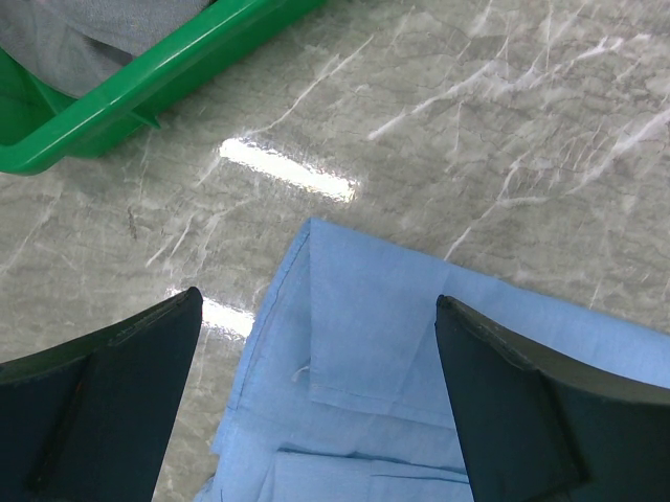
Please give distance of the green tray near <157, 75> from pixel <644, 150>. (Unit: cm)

approx. 26 cm

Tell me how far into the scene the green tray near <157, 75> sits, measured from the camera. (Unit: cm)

approx. 17 cm

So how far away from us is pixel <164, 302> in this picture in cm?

approx. 13 cm

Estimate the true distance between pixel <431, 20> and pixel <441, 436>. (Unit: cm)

approx. 24 cm

